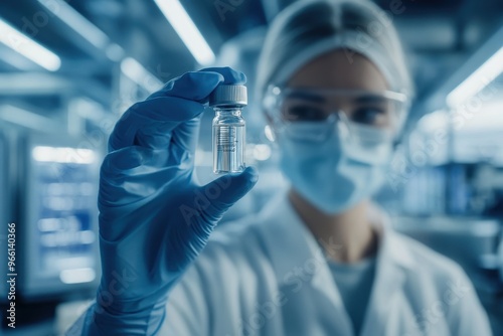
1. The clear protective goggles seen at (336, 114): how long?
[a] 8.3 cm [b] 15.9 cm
b
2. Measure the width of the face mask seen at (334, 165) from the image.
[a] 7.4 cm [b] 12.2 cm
b
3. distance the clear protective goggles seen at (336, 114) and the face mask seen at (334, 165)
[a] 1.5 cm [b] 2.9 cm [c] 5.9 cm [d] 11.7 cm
c
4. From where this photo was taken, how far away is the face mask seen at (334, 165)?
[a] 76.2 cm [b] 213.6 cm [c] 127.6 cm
a
